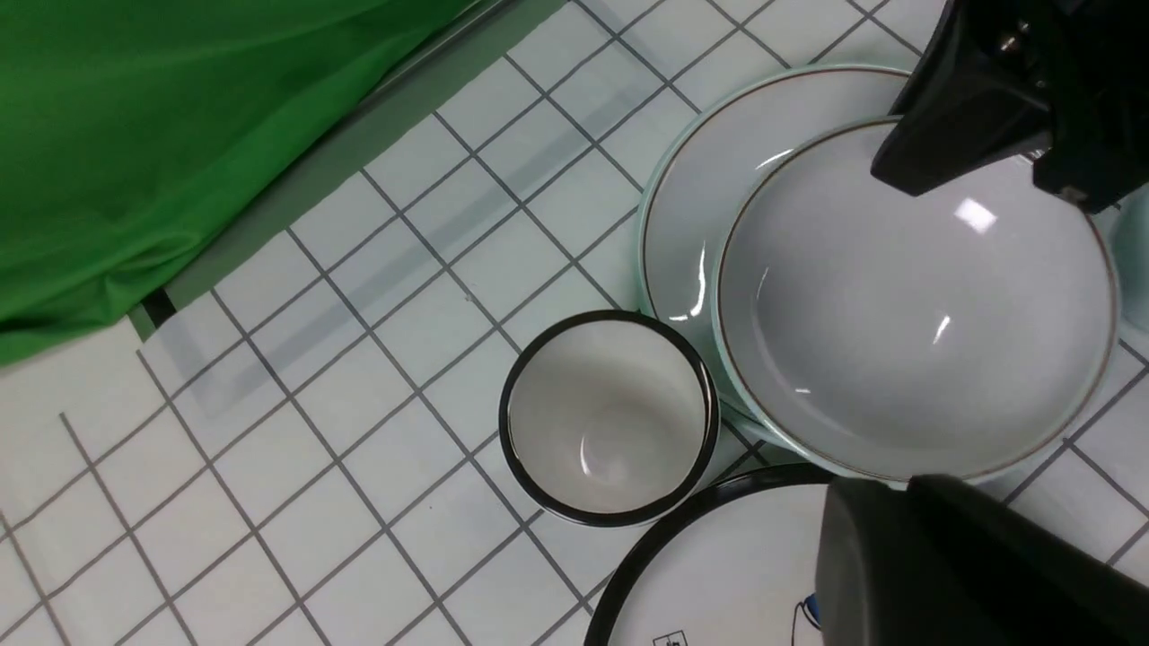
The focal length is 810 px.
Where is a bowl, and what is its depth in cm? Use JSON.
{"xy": [608, 406], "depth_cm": 33.8}
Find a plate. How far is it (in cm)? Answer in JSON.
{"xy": [916, 310], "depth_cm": 34.2}
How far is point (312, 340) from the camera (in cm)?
38.7
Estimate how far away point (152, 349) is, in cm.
39.9
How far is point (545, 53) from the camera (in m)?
0.416
